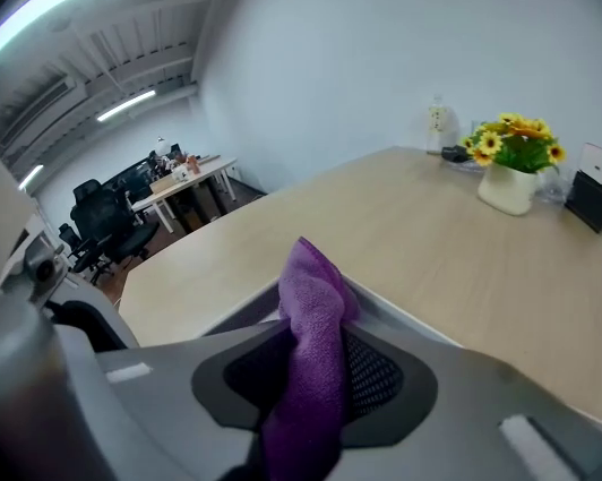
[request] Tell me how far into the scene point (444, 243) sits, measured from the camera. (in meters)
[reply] 0.171 meters
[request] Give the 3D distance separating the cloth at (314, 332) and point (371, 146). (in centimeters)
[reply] 90.3 centimeters
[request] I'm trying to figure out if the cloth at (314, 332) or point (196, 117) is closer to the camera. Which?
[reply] the cloth at (314, 332)
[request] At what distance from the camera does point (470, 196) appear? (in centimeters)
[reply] 23.3 centimeters
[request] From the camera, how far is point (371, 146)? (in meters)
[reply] 0.739 meters
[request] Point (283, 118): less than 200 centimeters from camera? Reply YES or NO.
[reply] YES
